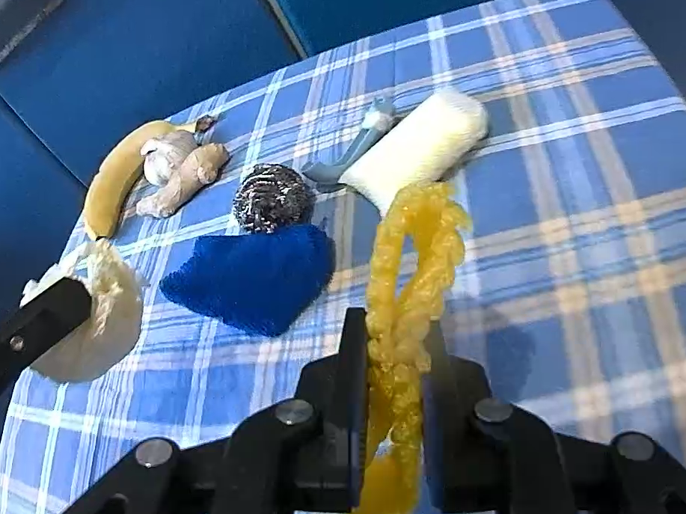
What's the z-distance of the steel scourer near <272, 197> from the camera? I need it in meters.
Approx. 0.250 m
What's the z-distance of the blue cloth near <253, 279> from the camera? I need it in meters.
Approx. 0.221 m
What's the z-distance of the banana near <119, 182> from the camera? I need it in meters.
Approx. 0.385 m
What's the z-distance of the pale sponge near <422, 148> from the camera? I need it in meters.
Approx. 0.251 m
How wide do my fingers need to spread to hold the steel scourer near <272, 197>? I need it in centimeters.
Approx. 4.9 cm
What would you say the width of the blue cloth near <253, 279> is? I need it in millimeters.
Approx. 52 mm
